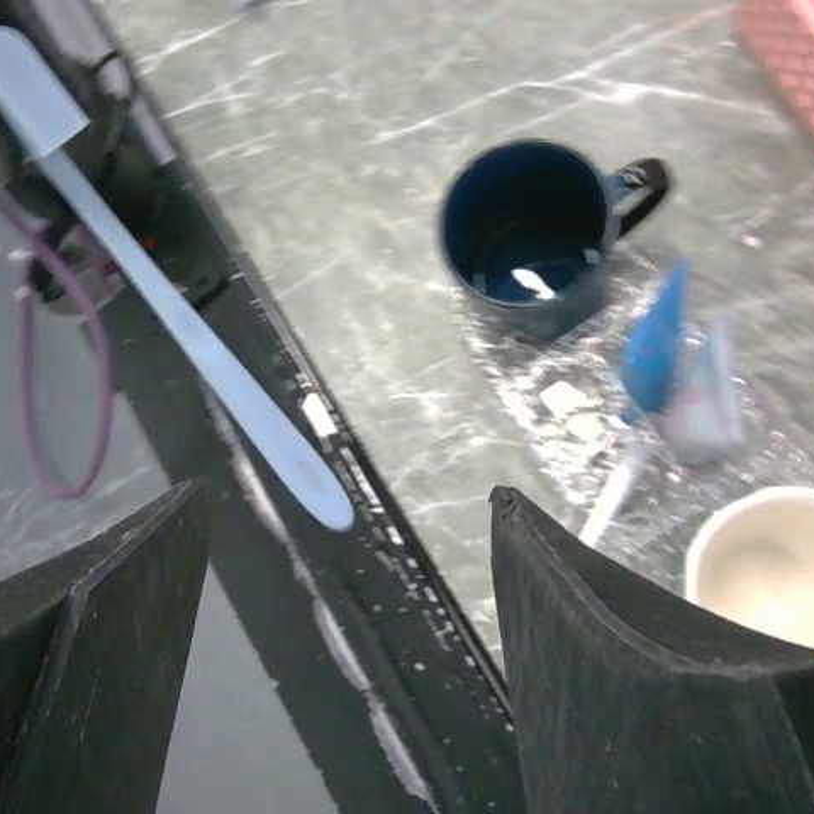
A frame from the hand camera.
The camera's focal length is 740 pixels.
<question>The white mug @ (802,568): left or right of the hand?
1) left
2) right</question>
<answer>2) right</answer>
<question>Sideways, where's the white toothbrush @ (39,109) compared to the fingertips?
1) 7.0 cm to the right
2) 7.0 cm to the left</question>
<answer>2) 7.0 cm to the left</answer>
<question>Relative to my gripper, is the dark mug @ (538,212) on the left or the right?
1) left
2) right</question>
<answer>2) right</answer>
